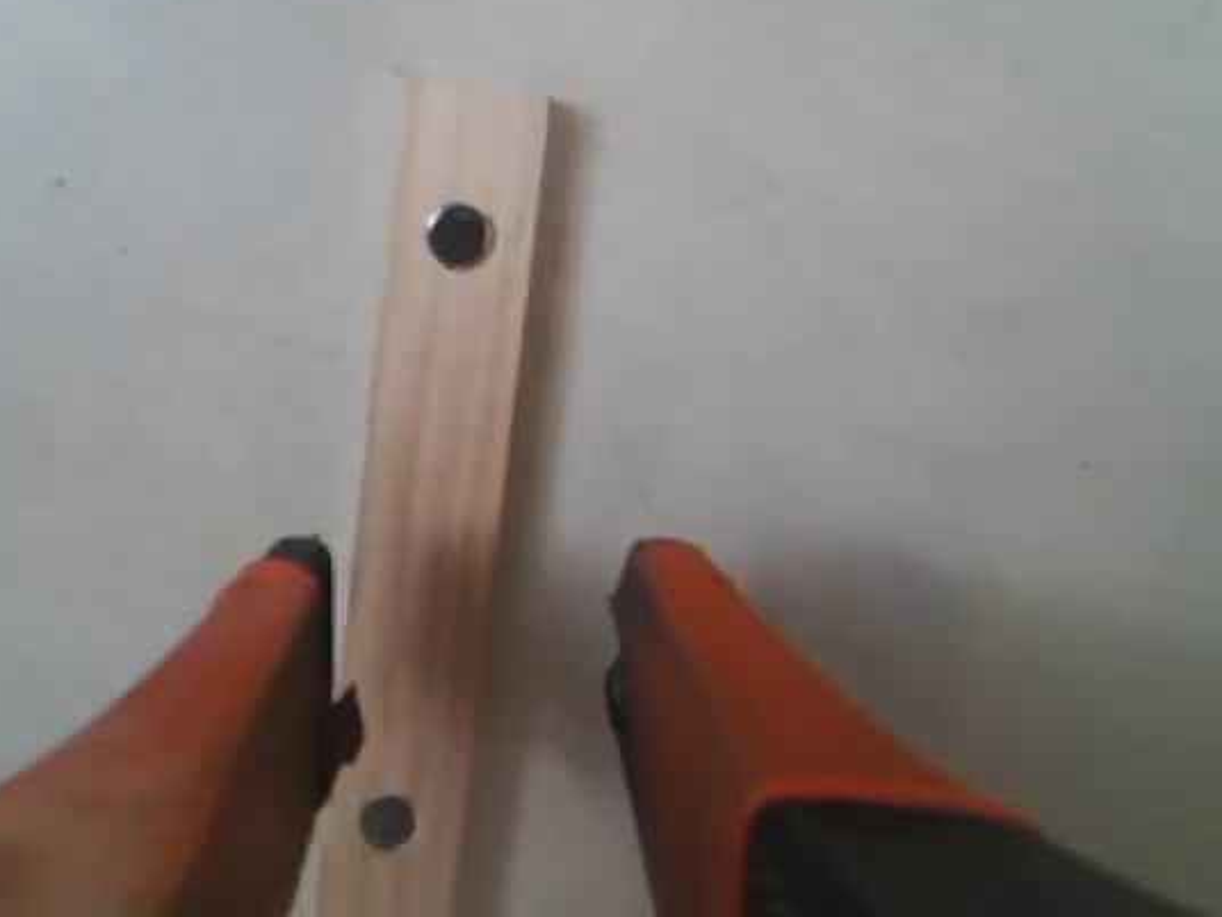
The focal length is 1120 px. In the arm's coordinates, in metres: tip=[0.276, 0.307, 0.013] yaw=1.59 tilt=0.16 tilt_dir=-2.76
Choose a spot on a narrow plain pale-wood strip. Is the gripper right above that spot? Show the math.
Narrow plain pale-wood strip: at (443, 391)
Where the gripper would land: (489, 572)
Error right in the picture: about -0.006 m
Error up in the picture: about 0.021 m
Picture right, in the arm's axes = (cos(yaw), sin(yaw)) = (cos(1.59), sin(1.59)) = (-0.019, 1.000)
Picture up, in the arm's axes = (-sin(yaw), cos(yaw)) = (-1.000, -0.019)
Move = error right * picture right + error up * picture up = -0.006 * (-0.019, 1.000) + 0.021 * (-1.000, -0.019) = (-0.021, -0.006) m
Goal = tip + move = (0.276, 0.307) + (-0.021, -0.006) = (0.255, 0.301) m
Length of the move = sqrt((-0.021)^2 + (-0.006)^2) = 0.022 m
Lined up (within 0.02 m)? 0.022 >= 0.02, so no
